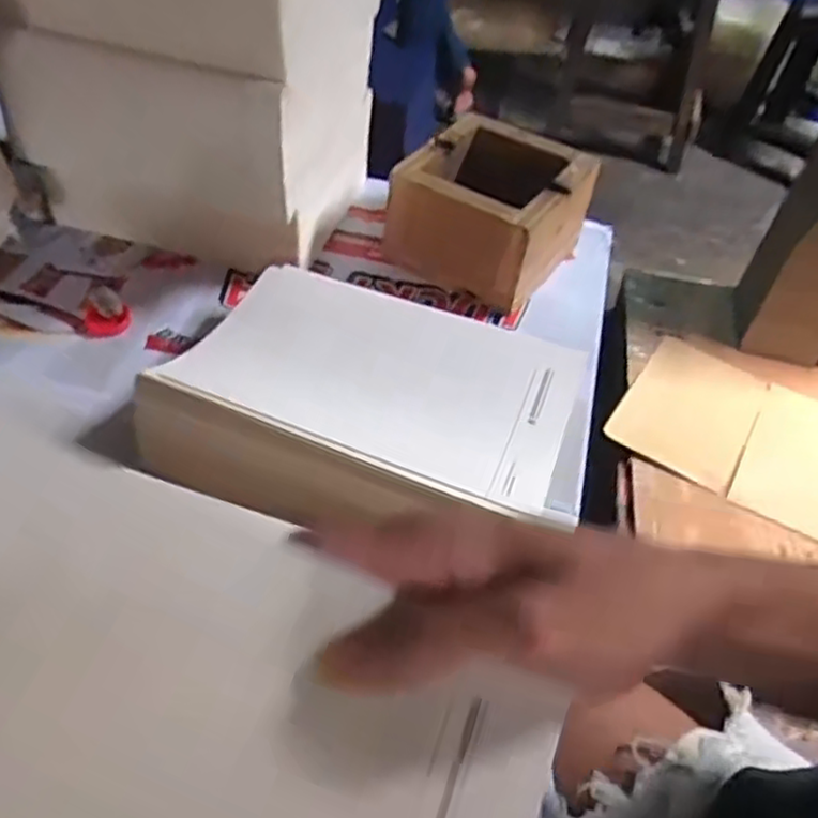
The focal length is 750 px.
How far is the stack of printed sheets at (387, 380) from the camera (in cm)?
47.1
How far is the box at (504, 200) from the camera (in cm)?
59.4
